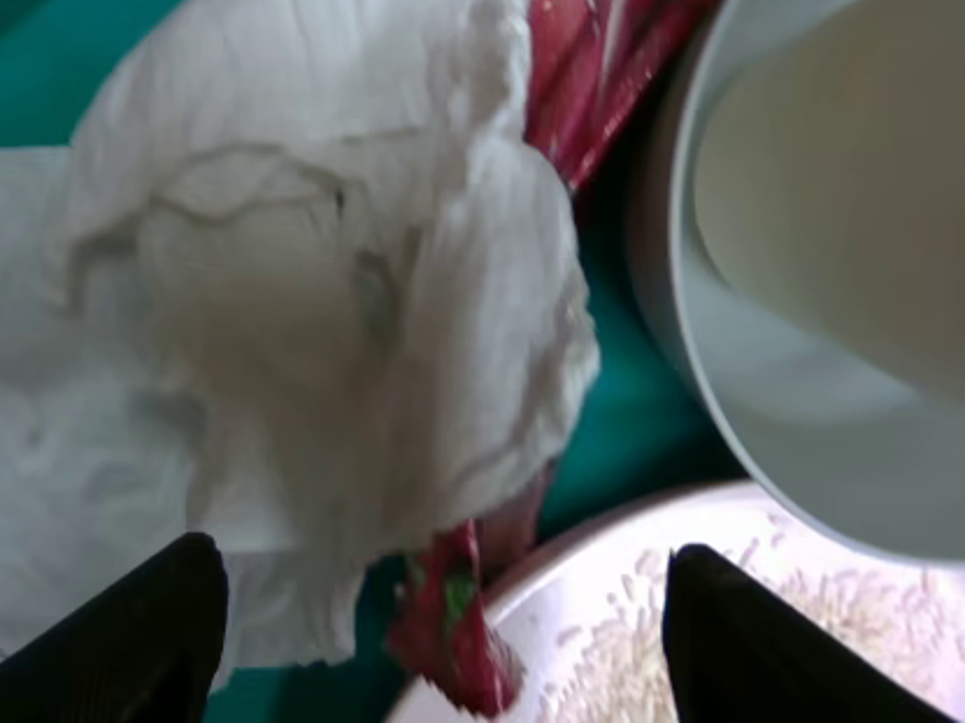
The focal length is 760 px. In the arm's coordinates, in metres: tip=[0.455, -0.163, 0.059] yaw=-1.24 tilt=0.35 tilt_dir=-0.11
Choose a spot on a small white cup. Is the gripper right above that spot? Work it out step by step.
Small white cup: pixel (945, 163)
Going straight down, the gripper lands at: (431, 541)
Gap right in the image ~ 0.048 m
Gap up in the image ~ 0.050 m
Image right, in the arm's axes = (cos(yaw), sin(yaw)) = (cos(-1.24), sin(-1.24)) = (0.325, -0.946)
Image up, in the arm's axes = (-sin(yaw), cos(yaw)) = (0.946, 0.325)
Move = gap right * image right + gap up * image up = 0.048 * (0.325, -0.946) + 0.050 * (0.946, 0.325) = (0.063, -0.029) m
Target = tip + move = (0.455, -0.163) + (0.063, -0.029) = (0.518, -0.192) m
Length of the move = sqrt(0.063**2 + (-0.029)**2) = 0.069 m
Lined up (within 0.02 m)? 0.069 >= 0.02, so no
